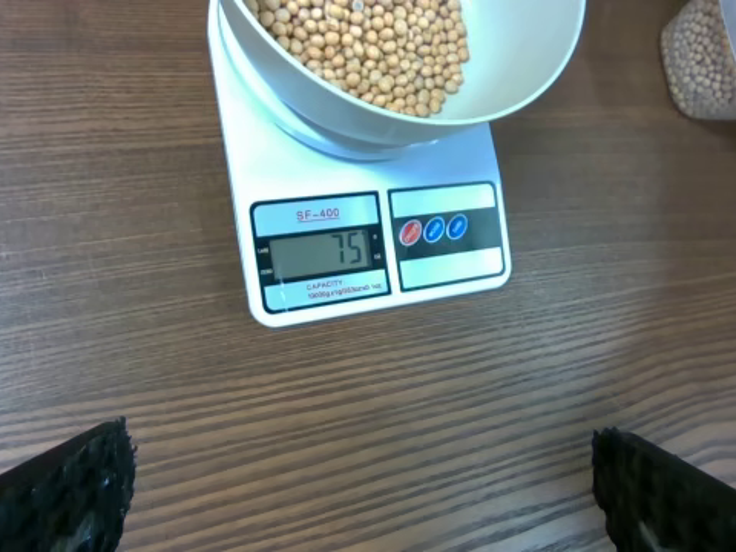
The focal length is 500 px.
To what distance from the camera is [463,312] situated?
0.967ft

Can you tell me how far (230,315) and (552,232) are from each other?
20.8 centimetres

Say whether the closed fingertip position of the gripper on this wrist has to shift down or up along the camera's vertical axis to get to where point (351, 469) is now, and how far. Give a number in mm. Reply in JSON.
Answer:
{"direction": "down", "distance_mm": 68}

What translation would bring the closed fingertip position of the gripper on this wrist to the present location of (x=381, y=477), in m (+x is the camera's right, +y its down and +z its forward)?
(0.006, 0.074, 0.171)

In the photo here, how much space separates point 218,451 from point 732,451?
0.349 metres

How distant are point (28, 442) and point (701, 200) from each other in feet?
1.472

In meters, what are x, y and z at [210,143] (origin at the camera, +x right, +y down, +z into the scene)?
(-0.083, -0.070, 0.263)

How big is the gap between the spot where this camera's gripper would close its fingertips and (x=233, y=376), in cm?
17.0

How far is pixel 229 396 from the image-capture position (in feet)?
0.815

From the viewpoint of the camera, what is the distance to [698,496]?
6.9 centimetres

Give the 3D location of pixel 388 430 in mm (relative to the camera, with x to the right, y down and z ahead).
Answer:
(11, 84, 271)

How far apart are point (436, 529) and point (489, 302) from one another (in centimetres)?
13.2

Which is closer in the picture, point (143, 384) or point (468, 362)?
point (143, 384)

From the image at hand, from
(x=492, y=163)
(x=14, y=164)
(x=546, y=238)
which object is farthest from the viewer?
(x=546, y=238)

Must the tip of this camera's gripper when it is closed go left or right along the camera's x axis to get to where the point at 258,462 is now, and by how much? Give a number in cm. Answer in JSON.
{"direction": "left", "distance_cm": 5.5}

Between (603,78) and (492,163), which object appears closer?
(492,163)

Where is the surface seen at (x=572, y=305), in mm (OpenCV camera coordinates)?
(132, 19, 319)

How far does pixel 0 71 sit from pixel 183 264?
0.124m

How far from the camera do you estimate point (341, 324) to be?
0.271 m

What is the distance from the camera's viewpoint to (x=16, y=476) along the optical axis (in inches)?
2.76

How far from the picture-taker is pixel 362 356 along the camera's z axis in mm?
272

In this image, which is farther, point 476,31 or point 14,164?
point 476,31

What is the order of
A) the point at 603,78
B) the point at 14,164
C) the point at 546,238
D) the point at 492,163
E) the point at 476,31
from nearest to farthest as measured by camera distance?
the point at 14,164, the point at 476,31, the point at 492,163, the point at 546,238, the point at 603,78

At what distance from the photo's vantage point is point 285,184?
25.0 cm

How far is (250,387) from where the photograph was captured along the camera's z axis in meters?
0.252

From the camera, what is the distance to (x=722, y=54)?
32.2 cm

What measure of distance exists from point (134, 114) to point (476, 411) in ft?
0.805
